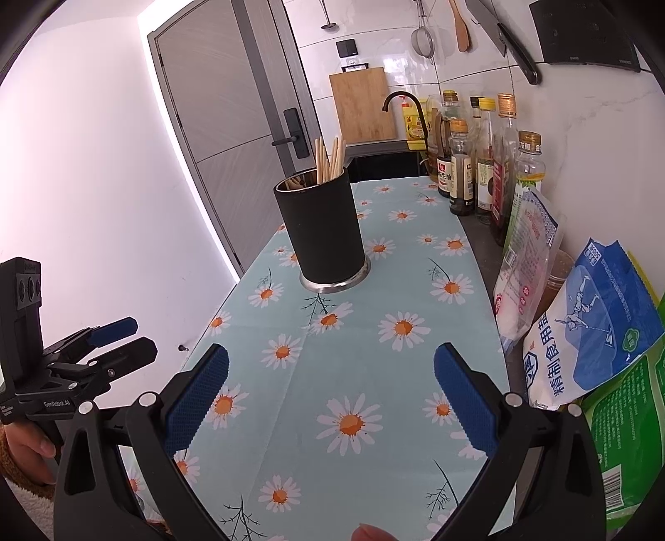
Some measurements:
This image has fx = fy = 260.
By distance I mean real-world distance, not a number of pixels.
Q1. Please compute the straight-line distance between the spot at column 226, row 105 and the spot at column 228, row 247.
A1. Around 100.9 cm, point to point.

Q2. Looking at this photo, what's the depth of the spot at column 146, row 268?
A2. It's about 119.5 cm away.

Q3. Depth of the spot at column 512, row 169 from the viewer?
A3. It's roughly 29.6 cm from the lens.

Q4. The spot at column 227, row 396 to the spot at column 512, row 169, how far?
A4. It comes to 51.7 cm.

